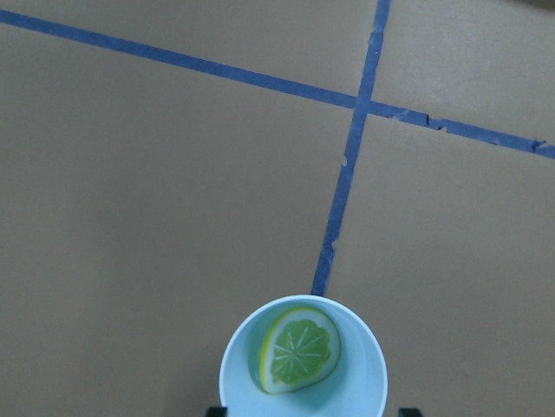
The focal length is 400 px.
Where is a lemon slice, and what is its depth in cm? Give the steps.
Position in the image: (301, 343)
Edge pixels: (261, 350), (340, 350)
Apparent size = 340 − 261 = 79 px
Physical size ≈ 5.0 cm
Distance from the camera = focal length × physical size ÷ apparent size = 400 × 5.0 ÷ 79 = 25.3 cm
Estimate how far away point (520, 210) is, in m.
0.278
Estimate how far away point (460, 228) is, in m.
0.276
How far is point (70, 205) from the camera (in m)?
0.272
